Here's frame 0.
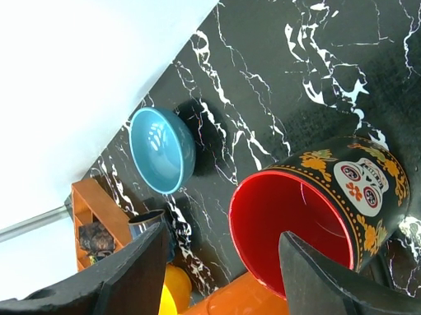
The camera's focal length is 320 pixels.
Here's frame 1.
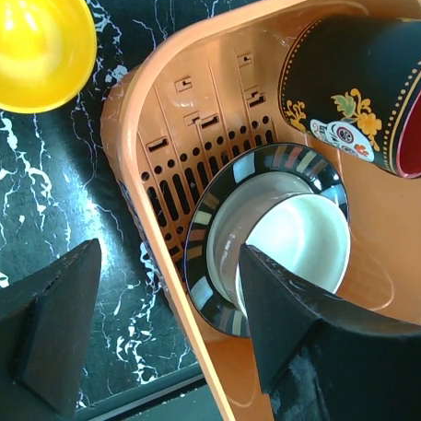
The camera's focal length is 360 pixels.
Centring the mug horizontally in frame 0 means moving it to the left.
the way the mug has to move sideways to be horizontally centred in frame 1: left.
